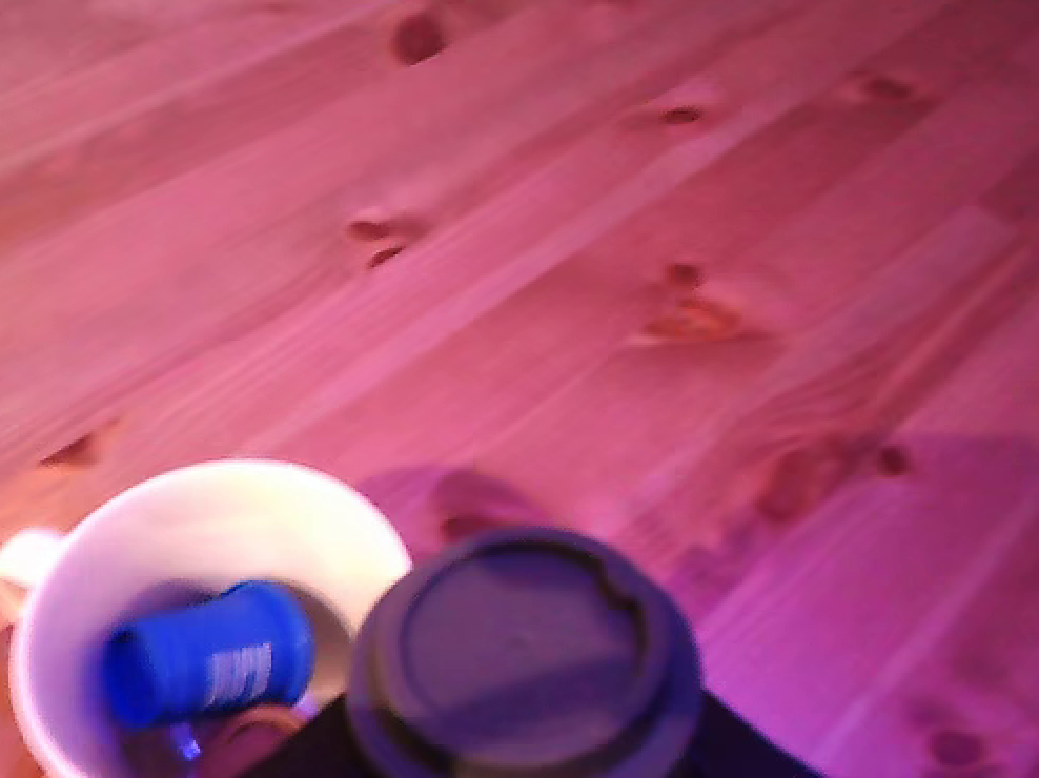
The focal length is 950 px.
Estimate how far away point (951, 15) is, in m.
0.51
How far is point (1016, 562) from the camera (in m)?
0.31
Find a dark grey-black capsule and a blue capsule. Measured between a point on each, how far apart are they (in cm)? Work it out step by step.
Dark grey-black capsule: at (520, 671), depth ≈ 8.6 cm
Blue capsule: at (209, 652), depth ≈ 22.3 cm
Gap in the image plane ≈ 7.2 cm
Depth gap = 22.3 - 8.6 = 13.7 cm
Total distance = √(gap in the image plane² + depth gap²) = √(7.2² + 13.7²) = 15.5 cm
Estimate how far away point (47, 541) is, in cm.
22.1
